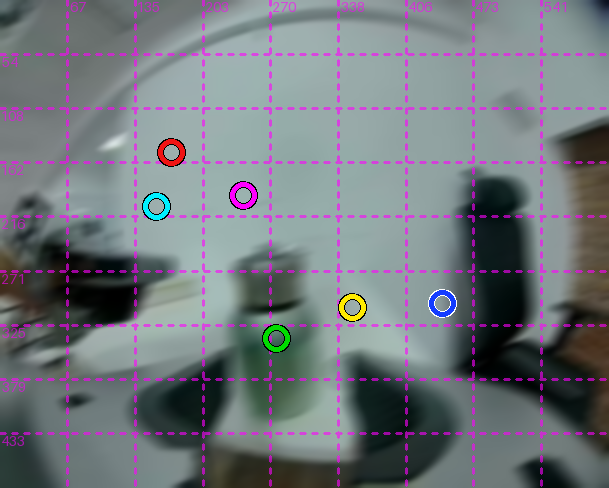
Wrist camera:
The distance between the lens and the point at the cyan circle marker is 76 cm.
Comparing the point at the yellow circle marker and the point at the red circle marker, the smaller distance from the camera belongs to the point at the yellow circle marker.
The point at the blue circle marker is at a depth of 66 cm.
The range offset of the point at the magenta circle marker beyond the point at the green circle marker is 60 cm.
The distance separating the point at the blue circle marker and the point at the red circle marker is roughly 147 cm.
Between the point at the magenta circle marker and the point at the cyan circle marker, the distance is 52 cm.
